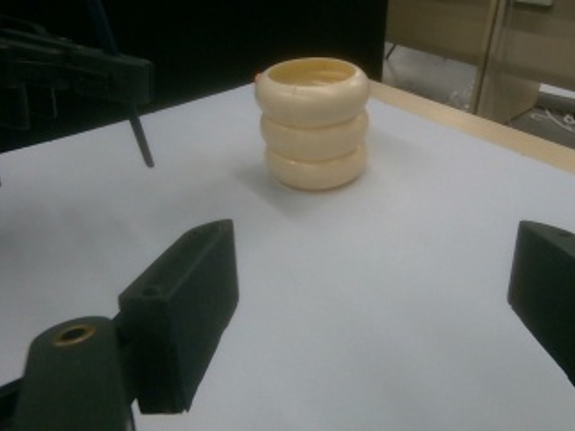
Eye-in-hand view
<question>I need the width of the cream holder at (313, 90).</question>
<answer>about 9.5 centimetres</answer>
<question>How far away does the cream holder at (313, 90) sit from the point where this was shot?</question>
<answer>about 30.9 centimetres</answer>
